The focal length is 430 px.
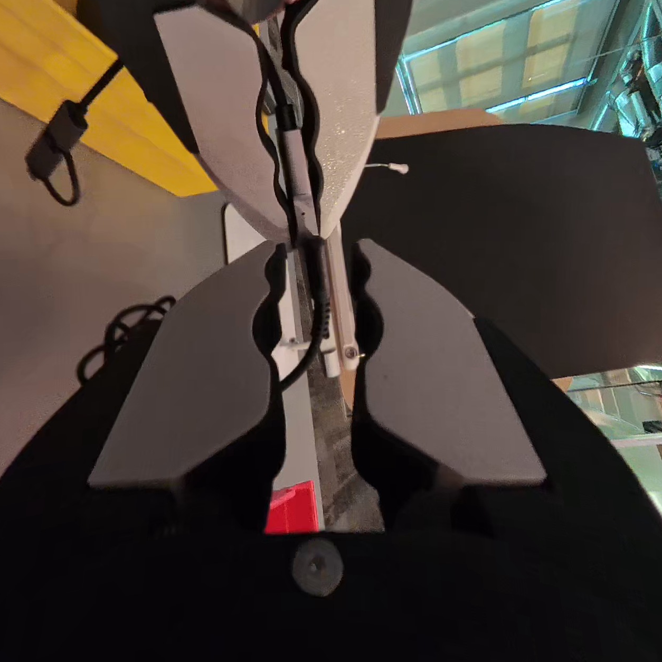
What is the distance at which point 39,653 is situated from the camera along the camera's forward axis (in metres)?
0.048

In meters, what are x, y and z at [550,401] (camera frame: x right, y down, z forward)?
(0.039, 0.011, 0.079)

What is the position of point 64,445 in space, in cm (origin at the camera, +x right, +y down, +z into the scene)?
(-4.3, 1.7, 7.1)

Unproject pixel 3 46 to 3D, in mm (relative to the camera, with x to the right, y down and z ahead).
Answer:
(-183, -159, 212)

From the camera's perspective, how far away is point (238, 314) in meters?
0.097

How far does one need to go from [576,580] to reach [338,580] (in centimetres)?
2.9

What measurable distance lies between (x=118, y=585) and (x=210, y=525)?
0.039 feet

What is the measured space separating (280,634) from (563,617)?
1.20 inches

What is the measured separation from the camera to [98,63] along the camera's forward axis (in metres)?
0.224

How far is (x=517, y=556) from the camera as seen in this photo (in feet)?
0.185

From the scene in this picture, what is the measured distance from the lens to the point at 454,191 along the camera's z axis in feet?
1.505

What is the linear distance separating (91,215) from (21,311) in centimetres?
9.5

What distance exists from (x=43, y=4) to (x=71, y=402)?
0.738 ft

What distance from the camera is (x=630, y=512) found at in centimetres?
6.5

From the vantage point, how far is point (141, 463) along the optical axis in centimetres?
6.9

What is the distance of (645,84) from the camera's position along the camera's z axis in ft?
11.451

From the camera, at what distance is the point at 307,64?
4.80 inches
